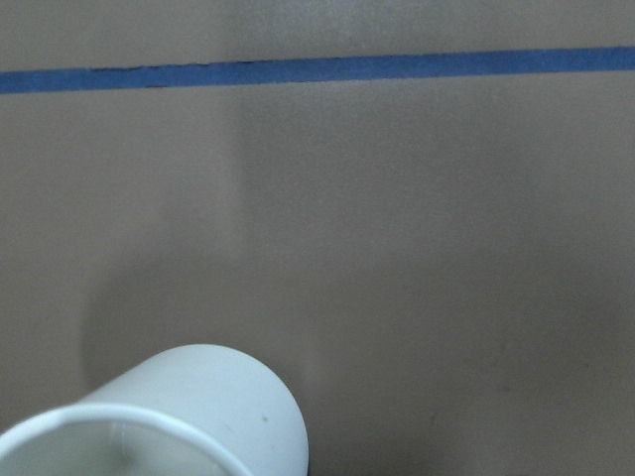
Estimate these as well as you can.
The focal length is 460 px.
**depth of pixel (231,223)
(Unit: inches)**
~7.9 in

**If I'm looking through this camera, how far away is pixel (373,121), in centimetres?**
~19.7 cm

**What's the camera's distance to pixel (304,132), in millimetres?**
~198 mm

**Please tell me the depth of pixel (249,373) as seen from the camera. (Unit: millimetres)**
~173 mm

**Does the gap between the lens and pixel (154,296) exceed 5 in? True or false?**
True

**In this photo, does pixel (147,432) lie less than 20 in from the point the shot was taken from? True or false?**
True

